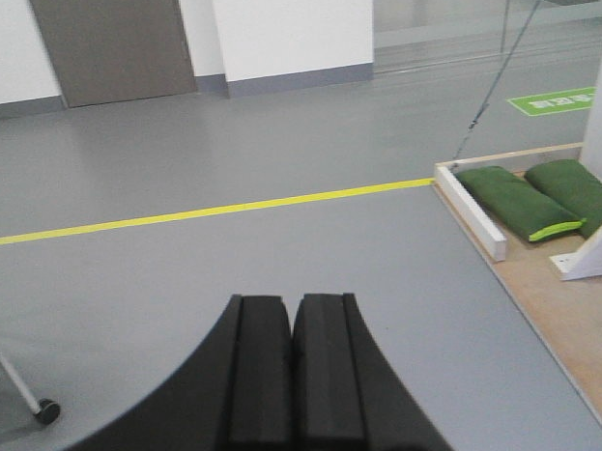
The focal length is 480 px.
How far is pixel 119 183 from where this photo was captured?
2.25 meters

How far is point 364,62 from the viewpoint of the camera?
3050 mm

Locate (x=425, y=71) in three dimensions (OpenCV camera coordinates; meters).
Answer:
(0.805, -0.995, 3.084)

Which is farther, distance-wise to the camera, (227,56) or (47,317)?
(227,56)

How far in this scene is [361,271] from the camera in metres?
1.51

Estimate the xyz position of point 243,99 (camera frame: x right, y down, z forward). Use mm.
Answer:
(-369, -812, 3057)

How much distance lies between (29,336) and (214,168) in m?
1.09

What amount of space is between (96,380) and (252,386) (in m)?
1.33

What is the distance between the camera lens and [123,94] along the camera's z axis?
3294 mm

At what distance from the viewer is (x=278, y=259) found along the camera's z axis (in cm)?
161.1

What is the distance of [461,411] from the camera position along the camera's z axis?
1.08 meters

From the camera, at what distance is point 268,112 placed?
9.231ft

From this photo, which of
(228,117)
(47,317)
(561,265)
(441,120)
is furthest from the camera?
(228,117)

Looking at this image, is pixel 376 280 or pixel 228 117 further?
pixel 228 117

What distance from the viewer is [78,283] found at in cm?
163.2

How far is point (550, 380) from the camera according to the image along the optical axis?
112.0 centimetres

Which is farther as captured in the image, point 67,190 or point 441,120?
point 441,120

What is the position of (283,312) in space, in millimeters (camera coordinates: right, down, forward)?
(-6, 28, 153)

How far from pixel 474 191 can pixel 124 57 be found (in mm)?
2522

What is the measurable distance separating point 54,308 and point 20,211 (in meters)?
0.81

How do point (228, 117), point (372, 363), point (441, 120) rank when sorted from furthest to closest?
point (228, 117), point (441, 120), point (372, 363)

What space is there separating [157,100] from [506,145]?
2.25 m

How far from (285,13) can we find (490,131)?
56.07 inches
